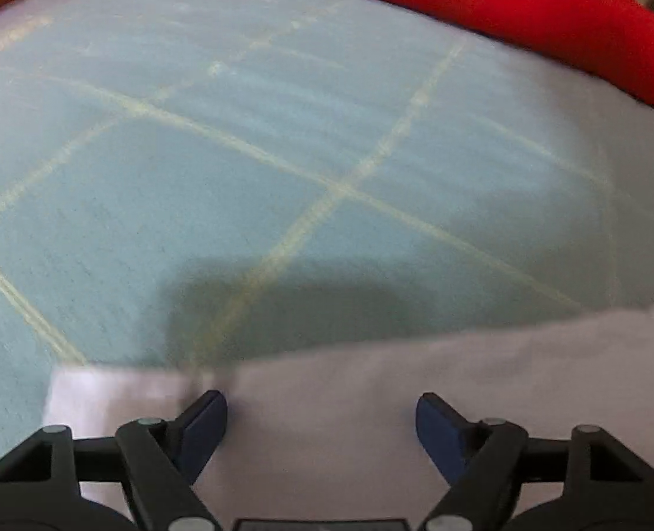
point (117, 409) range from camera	14 centimetres
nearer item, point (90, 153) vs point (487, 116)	point (90, 153)
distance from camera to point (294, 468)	14 centimetres
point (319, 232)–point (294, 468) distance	11 centimetres
